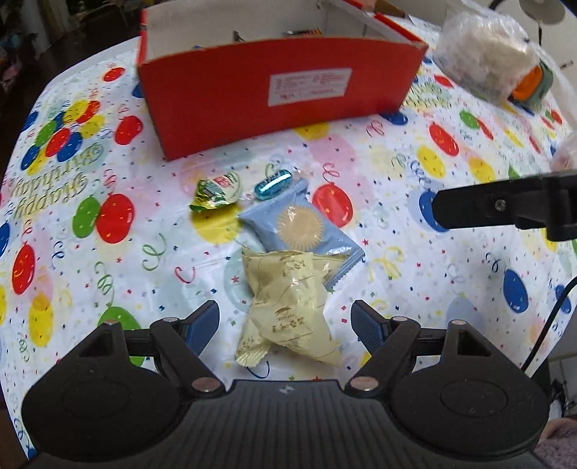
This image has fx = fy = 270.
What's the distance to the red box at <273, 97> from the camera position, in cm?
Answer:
21.2
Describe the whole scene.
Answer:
A table is covered with a white cloth printed with colourful balloons, streamers and confetti dots. A few small wrapped items, including a cream one, a greyish-blue one and a green and gold one, lie near the middle in front of a red box. Black gripper fingers reach in from the bottom, with another dark piece of equipment at the right and a clear plastic bag at the upper right.
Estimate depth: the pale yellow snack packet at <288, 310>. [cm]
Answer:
12.7
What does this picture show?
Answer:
It shows a black gripper over a party-patterned tablecloth, with several small wrapped items and a red box on it.
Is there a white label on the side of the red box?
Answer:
Yes, the red box has a white label on its side.
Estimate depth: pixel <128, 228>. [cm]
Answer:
20.0
